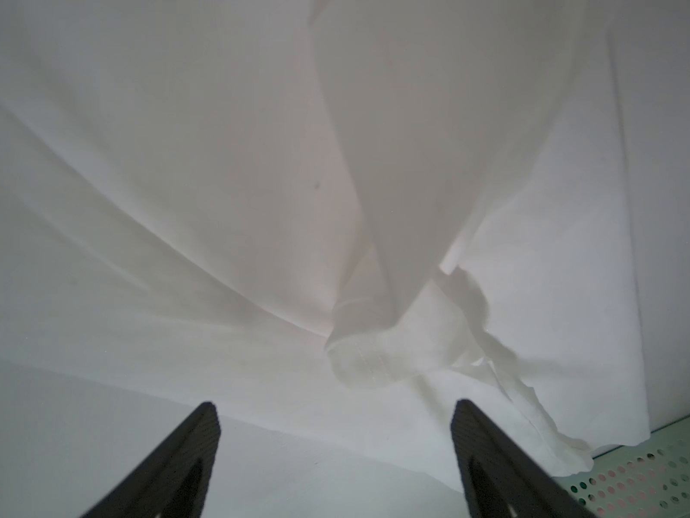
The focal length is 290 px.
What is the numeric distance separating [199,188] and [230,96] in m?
0.032

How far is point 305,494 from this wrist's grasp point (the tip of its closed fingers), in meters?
0.271

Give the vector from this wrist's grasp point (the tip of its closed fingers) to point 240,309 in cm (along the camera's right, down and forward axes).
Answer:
(-4.8, -2.5, 4.4)

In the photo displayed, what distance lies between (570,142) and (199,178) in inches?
5.96

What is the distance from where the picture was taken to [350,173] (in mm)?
111

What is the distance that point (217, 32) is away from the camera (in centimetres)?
7.8

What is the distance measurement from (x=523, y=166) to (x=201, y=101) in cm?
12.8

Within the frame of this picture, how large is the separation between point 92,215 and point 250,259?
0.056 metres

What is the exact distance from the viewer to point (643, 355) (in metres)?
0.275

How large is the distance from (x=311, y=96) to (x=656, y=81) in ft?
0.459

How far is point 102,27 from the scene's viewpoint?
0.072 meters

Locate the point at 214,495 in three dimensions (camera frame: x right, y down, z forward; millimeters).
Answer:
(-114, 193, 254)

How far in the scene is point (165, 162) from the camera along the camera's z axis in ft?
0.309

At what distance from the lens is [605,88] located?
0.115 metres

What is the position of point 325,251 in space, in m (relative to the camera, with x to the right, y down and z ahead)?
(-0.009, -0.004, 0.130)

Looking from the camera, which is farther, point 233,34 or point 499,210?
point 499,210

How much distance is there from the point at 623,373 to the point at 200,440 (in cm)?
37.3

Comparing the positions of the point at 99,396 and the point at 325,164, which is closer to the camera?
the point at 325,164

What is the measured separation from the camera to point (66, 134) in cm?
8.3

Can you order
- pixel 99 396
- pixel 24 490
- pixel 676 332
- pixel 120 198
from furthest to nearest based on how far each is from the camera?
pixel 676 332 > pixel 24 490 > pixel 99 396 > pixel 120 198

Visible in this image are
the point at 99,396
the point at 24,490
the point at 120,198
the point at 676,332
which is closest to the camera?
the point at 120,198

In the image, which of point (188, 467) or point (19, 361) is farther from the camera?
point (19, 361)

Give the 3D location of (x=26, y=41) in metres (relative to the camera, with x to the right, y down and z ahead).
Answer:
(-0.081, -0.052, 0.070)

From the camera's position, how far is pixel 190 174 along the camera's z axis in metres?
0.098

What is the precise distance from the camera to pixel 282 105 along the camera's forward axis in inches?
3.61

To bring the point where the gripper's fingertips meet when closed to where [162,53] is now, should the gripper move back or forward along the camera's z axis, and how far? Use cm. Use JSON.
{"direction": "back", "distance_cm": 1.9}

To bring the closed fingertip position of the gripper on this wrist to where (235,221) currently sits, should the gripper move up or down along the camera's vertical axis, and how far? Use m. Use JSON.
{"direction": "up", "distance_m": 0.062}
